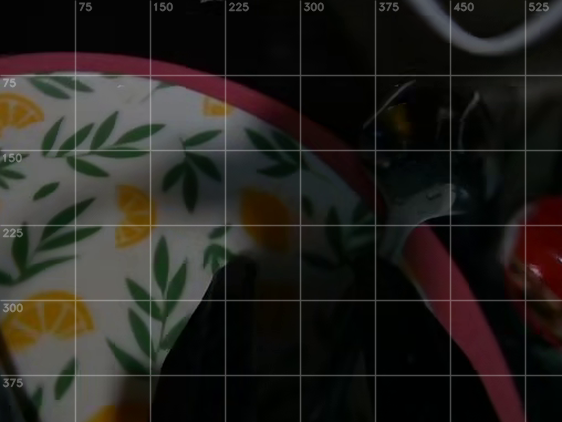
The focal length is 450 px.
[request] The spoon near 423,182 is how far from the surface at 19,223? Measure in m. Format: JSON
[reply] {"result_m": 0.107}
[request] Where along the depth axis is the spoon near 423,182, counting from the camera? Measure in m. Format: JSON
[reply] {"result_m": 0.118}
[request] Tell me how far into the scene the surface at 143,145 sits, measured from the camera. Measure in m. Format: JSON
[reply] {"result_m": 0.125}
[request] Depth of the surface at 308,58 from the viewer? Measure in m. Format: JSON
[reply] {"result_m": 0.174}
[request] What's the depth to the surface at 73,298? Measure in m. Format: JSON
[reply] {"result_m": 0.110}
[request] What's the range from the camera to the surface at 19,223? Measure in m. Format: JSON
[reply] {"result_m": 0.117}
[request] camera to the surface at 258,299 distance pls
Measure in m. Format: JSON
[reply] {"result_m": 0.109}
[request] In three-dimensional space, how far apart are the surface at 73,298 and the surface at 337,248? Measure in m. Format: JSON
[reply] {"result_m": 0.068}
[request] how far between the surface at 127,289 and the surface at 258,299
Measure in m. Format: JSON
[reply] {"result_m": 0.033}
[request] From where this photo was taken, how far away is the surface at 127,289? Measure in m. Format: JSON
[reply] {"result_m": 0.112}
